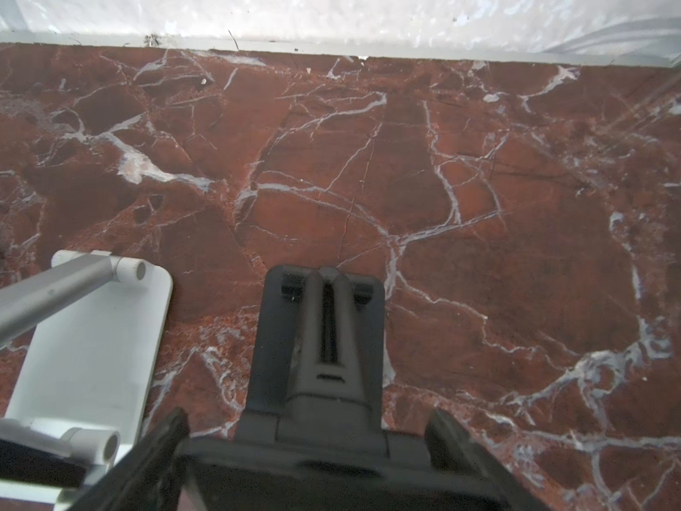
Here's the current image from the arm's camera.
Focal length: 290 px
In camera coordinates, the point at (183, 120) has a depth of 7.7 inches.
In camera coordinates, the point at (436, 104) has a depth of 9.1 inches.
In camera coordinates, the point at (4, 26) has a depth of 8.5 inches.
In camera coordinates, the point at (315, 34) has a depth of 10.0 inches.
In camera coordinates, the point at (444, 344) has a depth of 7.0 inches.
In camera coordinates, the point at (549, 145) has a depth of 9.2 inches.
